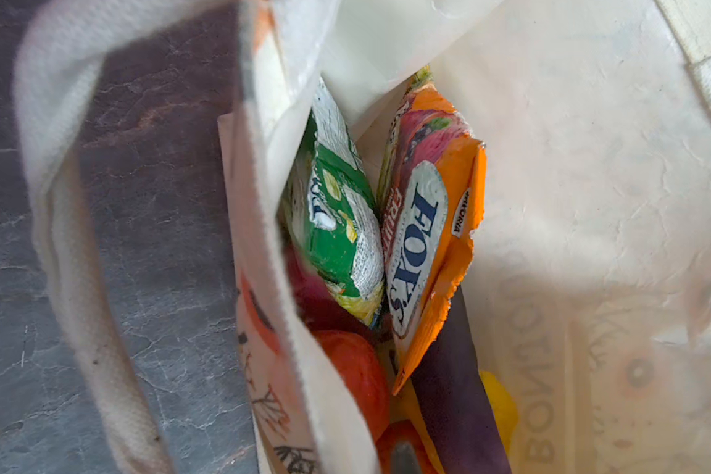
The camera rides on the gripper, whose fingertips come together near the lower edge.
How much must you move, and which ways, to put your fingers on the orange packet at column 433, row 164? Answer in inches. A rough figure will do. right by 1in, up by 1in and forward by 4in
